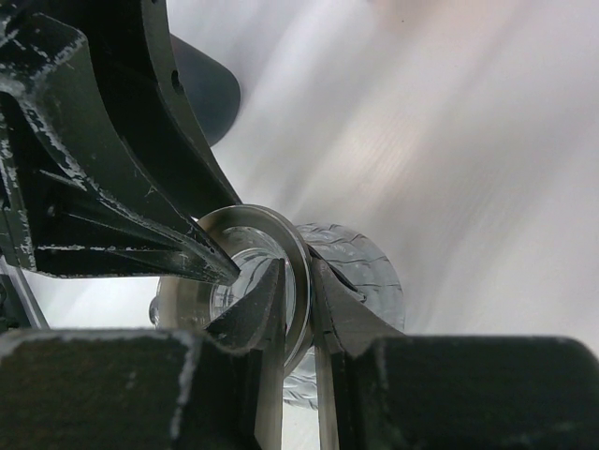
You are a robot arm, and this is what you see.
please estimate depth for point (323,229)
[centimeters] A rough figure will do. 23
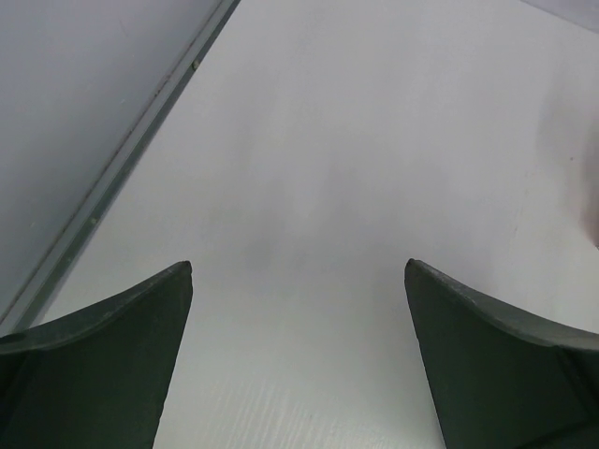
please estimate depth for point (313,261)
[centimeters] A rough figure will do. 27
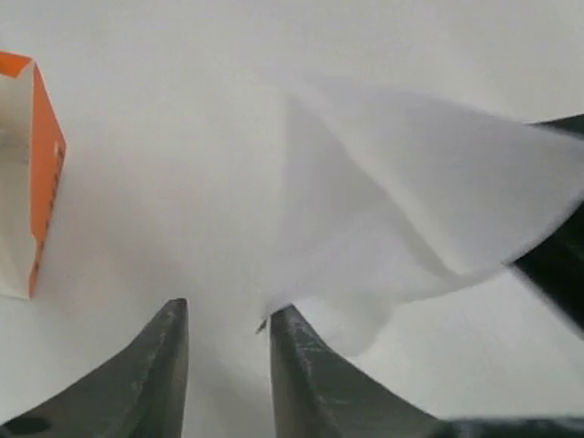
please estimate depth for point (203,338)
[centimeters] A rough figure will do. 45
